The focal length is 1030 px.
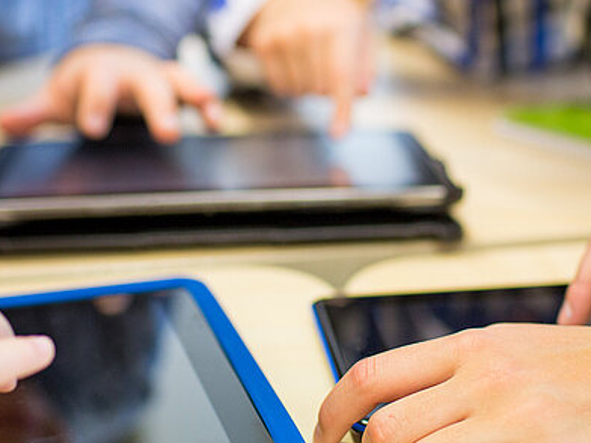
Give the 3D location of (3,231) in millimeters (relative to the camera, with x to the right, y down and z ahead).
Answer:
(-177, 6, 625)

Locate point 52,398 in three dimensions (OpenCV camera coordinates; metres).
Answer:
(-0.10, 0.07, 0.42)

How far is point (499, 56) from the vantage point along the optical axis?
1095 millimetres

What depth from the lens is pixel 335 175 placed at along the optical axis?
665 mm

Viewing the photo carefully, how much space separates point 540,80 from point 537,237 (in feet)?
1.34

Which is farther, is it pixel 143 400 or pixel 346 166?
pixel 346 166

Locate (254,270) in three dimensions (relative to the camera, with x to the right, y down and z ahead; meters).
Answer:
(-0.02, 0.03, 0.59)

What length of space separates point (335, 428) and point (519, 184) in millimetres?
369

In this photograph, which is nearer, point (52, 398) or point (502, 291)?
point (52, 398)

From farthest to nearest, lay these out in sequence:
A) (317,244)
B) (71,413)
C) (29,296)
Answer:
(317,244), (29,296), (71,413)

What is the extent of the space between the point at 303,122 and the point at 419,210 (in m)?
0.26

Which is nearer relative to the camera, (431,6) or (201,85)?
(201,85)

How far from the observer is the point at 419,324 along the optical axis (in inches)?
19.4

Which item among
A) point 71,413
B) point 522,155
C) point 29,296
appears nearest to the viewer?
point 71,413

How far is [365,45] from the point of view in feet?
2.93

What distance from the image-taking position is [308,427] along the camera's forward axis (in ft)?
1.41

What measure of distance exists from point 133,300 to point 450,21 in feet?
2.49

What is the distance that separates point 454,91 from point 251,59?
0.65 feet

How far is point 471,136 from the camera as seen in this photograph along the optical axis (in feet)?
2.74

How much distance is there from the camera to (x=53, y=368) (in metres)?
0.44

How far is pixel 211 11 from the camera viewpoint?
3.30 ft

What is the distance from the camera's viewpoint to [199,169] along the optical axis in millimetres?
679

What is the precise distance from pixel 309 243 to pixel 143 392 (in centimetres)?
22
